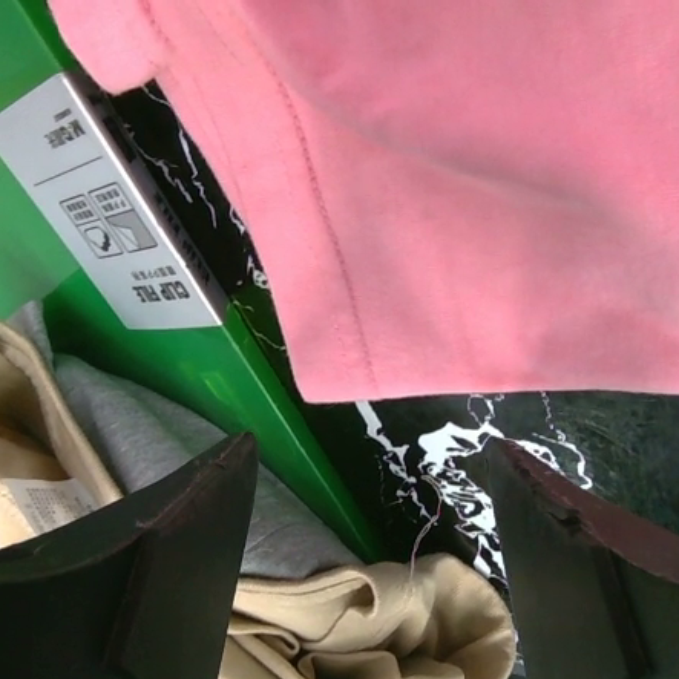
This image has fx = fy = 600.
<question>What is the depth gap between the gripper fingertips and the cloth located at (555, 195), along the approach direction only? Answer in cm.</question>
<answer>1.7 centimetres from the fingertips.</answer>
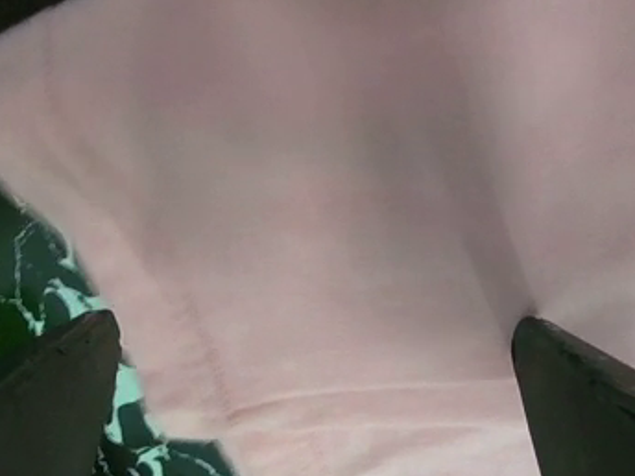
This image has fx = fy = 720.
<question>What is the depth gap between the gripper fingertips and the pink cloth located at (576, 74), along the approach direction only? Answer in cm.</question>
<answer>1.6 centimetres from the fingertips.</answer>
